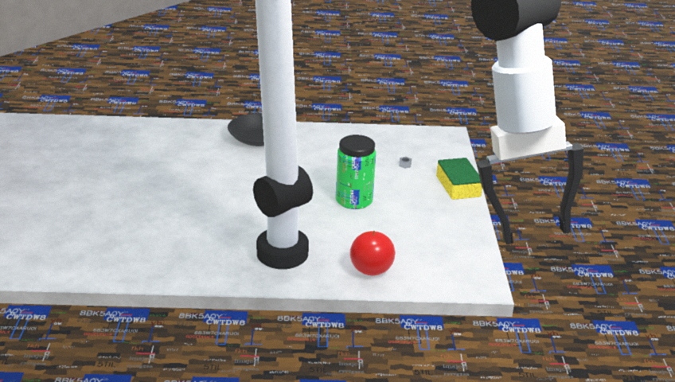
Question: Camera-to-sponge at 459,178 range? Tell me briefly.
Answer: The depth is 1.86 m.

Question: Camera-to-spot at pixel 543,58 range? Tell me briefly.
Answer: The depth is 1.09 m.

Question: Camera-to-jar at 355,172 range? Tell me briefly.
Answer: The depth is 1.77 m.

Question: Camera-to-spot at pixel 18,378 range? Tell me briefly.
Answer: The depth is 2.53 m.

